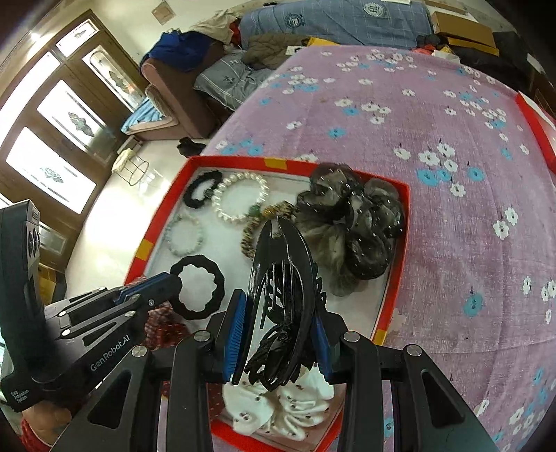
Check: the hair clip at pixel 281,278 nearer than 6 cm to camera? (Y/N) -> N
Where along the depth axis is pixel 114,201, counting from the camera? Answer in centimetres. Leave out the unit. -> 202.2
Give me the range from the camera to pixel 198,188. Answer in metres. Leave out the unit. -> 0.258
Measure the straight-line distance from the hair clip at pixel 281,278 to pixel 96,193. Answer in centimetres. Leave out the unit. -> 354.2
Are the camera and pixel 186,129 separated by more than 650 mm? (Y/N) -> Y
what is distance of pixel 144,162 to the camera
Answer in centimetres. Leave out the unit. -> 204.1
